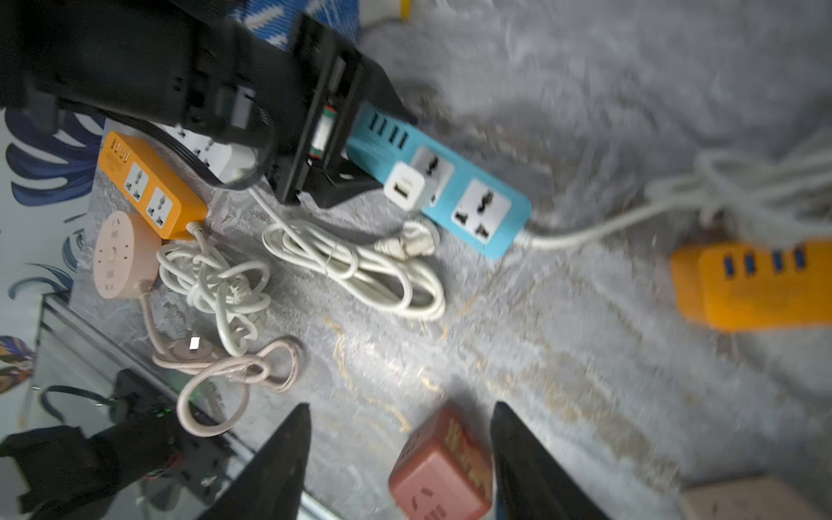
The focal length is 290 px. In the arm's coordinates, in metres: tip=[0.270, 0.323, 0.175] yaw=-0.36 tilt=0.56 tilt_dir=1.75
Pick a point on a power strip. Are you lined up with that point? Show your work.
Power strip: pixel (372, 148)
Going straight down, the gripper lands at: (464, 320)
Error right in the picture ≈ -0.072 m
Error up in the picture ≈ 0.133 m
Picture right, in the arm's axes = (cos(yaw), sin(yaw)) = (cos(-0.36), sin(-0.36)) = (0.936, -0.352)
Picture up, in the arm's axes = (-sin(yaw), cos(yaw)) = (0.352, 0.936)
Move = error right × picture right + error up × picture up = -0.072 × (0.936, -0.352) + 0.133 × (0.352, 0.936) = (-0.021, 0.150) m
Target = tip + move = (0.270, 0.323) + (-0.021, 0.150) = (0.249, 0.473) m
Length of the move = √((-0.021)² + 0.150²) = 0.151 m
Lined up (within 0.02 m)? 0.151 ≥ 0.02, so no
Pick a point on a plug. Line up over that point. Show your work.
Plug: pixel (404, 186)
Going straight down, the gripper lands at: (464, 320)
Error right in the picture ≈ -0.035 m
Error up in the picture ≈ 0.096 m
Picture right, in the arm's axes = (cos(yaw), sin(yaw)) = (cos(-0.36), sin(-0.36)) = (0.936, -0.352)
Picture up, in the arm's axes = (-sin(yaw), cos(yaw)) = (0.352, 0.936)
Move = error right × picture right + error up × picture up = -0.035 × (0.936, -0.352) + 0.096 × (0.352, 0.936) = (0.001, 0.102) m
Target = tip + move = (0.270, 0.323) + (0.001, 0.102) = (0.271, 0.425) m
Length of the move = √(0.001² + 0.102²) = 0.102 m
Lined up to begin with (within 0.02 m)? 0.102 ≥ 0.02, so no
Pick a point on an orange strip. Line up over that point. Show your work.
Orange strip: pixel (151, 190)
Going straight down, the gripper lands at: (464, 320)
Error right in the picture ≈ -0.347 m
Error up in the picture ≈ 0.117 m
Picture right, in the arm's axes = (cos(yaw), sin(yaw)) = (cos(-0.36), sin(-0.36)) = (0.936, -0.352)
Picture up, in the arm's axes = (-sin(yaw), cos(yaw)) = (0.352, 0.936)
Move = error right × picture right + error up × picture up = -0.347 × (0.936, -0.352) + 0.117 × (0.352, 0.936) = (-0.284, 0.232) m
Target = tip + move = (0.270, 0.323) + (-0.284, 0.232) = (-0.014, 0.555) m
Length of the move = √((-0.284)² + 0.232²) = 0.367 m
Lined up to begin with (within 0.02 m)? 0.367 ≥ 0.02, so no
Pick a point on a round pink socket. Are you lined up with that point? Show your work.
Round pink socket: pixel (121, 257)
Going straight down, the gripper lands at: (464, 320)
Error right in the picture ≈ -0.385 m
Error up in the picture ≈ 0.047 m
Picture right, in the arm's axes = (cos(yaw), sin(yaw)) = (cos(-0.36), sin(-0.36)) = (0.936, -0.352)
Picture up, in the arm's axes = (-sin(yaw), cos(yaw)) = (0.352, 0.936)
Move = error right × picture right + error up × picture up = -0.385 × (0.936, -0.352) + 0.047 × (0.352, 0.936) = (-0.344, 0.180) m
Target = tip + move = (0.270, 0.323) + (-0.344, 0.180) = (-0.074, 0.503) m
Length of the move = √((-0.344)² + 0.180²) = 0.388 m
Lined up (within 0.02 m)? 0.388 ≥ 0.02, so no
